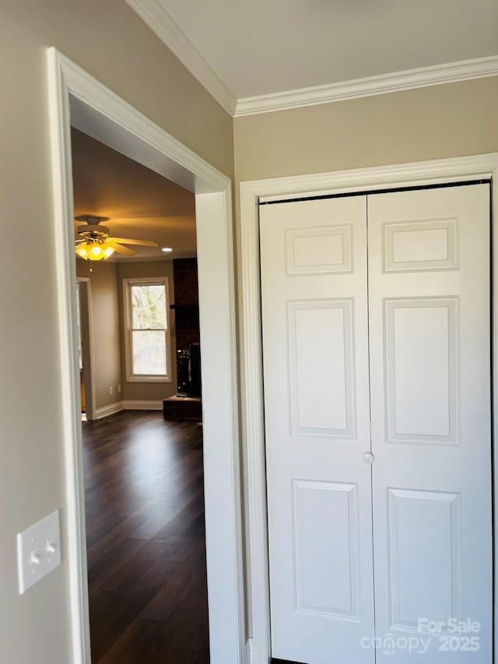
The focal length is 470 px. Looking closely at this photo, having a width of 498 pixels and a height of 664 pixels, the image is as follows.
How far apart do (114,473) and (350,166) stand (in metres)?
4.10

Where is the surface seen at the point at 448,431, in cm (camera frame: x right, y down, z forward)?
(82, 41, 193)

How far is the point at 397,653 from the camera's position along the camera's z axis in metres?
2.01

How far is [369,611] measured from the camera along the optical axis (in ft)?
6.71

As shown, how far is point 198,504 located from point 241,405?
2281 mm

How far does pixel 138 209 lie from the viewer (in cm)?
425

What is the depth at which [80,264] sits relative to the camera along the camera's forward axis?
6984 mm

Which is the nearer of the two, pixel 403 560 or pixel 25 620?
pixel 25 620

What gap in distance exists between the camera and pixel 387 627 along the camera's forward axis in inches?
79.7

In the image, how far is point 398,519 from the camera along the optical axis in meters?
2.00

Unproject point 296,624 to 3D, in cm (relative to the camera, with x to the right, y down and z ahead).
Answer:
(21, 133, 213)

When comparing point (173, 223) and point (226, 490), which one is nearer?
point (226, 490)

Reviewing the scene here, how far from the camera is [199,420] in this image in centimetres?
724

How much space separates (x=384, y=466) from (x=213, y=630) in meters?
1.03

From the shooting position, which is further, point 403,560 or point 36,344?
point 403,560

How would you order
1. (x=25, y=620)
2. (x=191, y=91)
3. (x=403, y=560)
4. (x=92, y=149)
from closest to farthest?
(x=25, y=620)
(x=191, y=91)
(x=403, y=560)
(x=92, y=149)

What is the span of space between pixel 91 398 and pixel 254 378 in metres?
5.85

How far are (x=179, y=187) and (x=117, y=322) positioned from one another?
4.81 metres

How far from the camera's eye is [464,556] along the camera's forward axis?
6.31 feet

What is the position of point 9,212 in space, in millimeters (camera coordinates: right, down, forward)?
(-447, -222, 875)

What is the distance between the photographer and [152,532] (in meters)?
3.52

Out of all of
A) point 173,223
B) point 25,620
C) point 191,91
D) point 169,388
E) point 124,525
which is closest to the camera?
point 25,620

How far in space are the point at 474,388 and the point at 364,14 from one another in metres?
1.40
